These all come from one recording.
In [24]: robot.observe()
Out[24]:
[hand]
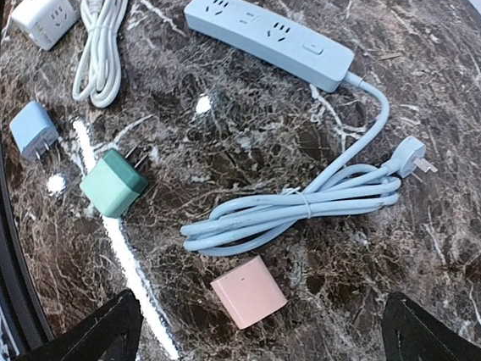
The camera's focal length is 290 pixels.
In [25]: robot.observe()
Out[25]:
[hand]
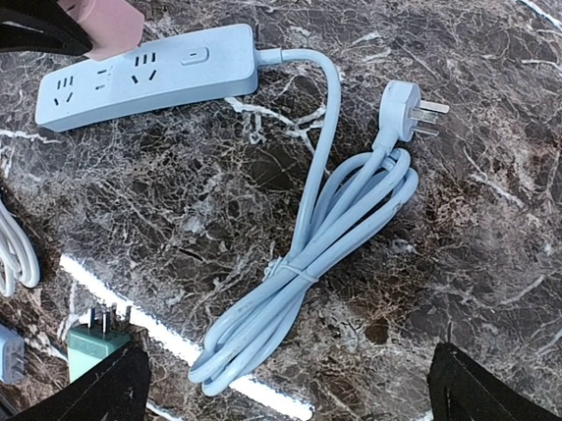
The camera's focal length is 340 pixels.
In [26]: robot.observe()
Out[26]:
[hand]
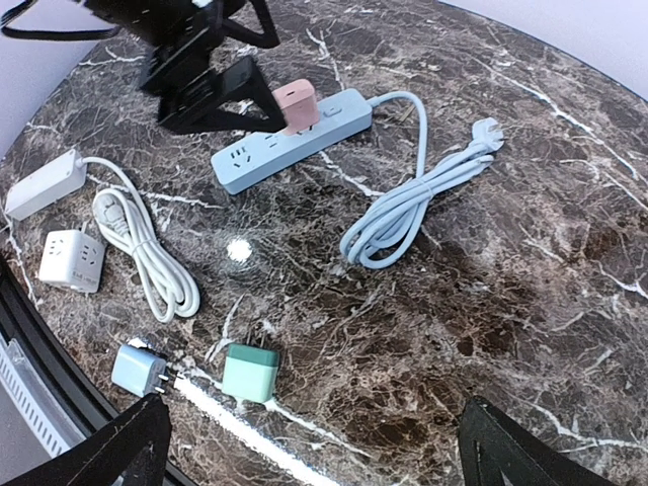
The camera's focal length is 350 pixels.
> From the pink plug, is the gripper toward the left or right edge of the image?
Right
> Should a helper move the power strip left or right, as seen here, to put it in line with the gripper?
Right
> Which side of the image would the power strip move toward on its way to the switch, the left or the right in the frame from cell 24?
Right
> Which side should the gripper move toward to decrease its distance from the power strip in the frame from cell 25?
Left
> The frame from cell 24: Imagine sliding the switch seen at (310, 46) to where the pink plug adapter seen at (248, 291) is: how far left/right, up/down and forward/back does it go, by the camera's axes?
Left 0.054 m, down 0.199 m, back 0.058 m
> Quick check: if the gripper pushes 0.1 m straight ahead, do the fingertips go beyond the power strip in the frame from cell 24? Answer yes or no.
No
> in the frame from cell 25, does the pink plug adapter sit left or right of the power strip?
Left
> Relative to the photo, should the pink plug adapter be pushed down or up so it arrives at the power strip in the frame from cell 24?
Up
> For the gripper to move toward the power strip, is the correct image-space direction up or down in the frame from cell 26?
Up
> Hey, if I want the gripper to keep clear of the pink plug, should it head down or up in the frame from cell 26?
Down
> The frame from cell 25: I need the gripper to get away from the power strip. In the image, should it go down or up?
Down
